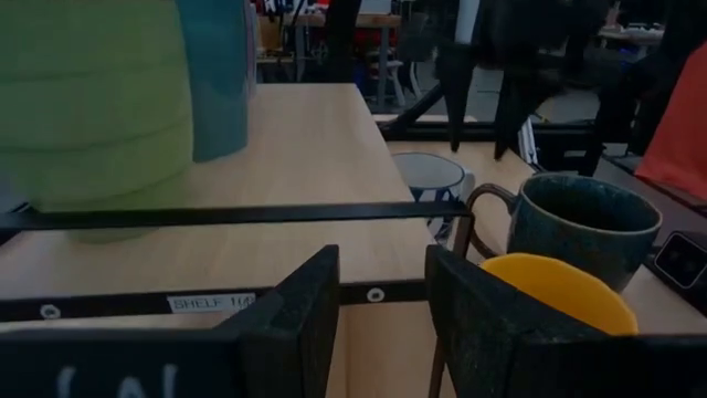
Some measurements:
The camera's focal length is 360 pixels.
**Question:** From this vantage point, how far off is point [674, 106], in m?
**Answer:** 2.378 meters.

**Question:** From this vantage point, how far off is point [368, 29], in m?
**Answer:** 2.722 meters.

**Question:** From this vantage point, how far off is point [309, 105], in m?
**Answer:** 0.392 meters.

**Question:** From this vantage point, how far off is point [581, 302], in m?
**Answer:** 0.229 meters.

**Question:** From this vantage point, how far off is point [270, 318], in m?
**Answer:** 0.063 meters.

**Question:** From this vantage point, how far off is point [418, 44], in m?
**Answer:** 0.299 meters.

